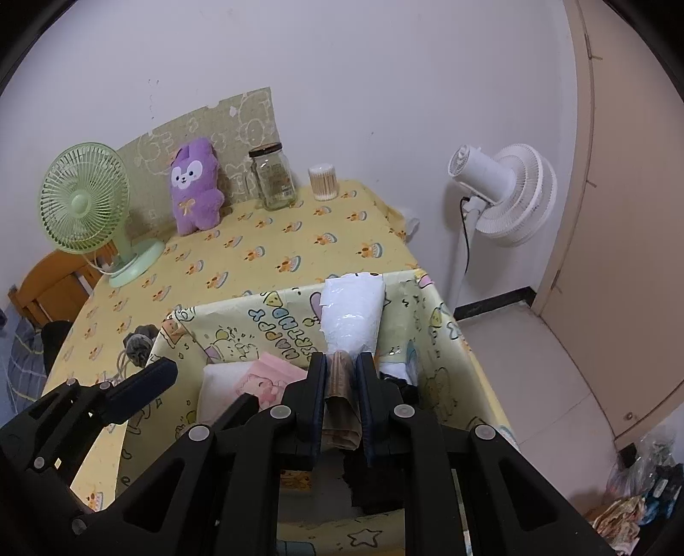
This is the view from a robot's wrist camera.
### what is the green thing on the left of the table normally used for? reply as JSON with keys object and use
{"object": "desk fan", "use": "blowing air to cool people or a room"}

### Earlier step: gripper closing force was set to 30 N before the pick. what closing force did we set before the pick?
The gripper closing force was set to 30 N.

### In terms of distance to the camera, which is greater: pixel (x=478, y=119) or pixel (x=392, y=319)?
Pixel (x=478, y=119).

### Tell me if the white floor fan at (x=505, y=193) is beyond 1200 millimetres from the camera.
No.

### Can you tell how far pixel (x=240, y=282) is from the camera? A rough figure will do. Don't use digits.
Three hundred fifty-seven millimetres.

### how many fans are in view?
two

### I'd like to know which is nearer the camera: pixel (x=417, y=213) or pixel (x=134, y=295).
Pixel (x=134, y=295).

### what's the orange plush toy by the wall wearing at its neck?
the plush is purple, with a yellowish bow

